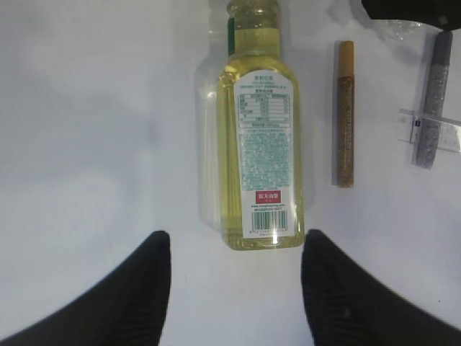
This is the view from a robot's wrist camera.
offset from gripper axis to the bottle @ (261, 137): 0.018 meters to the right; 0.000 meters up.
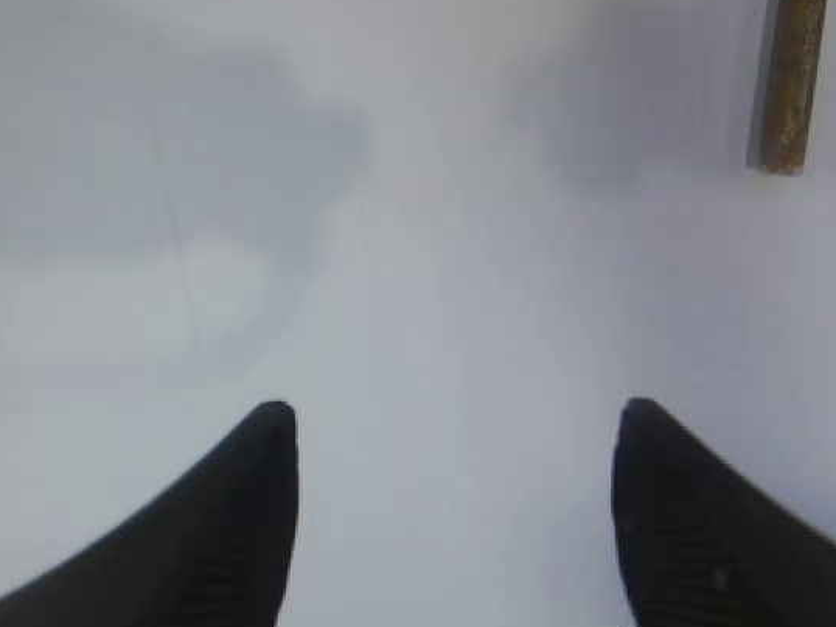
offset from gripper axis to the gold glue: 0.115 meters to the right; 0.049 meters up.
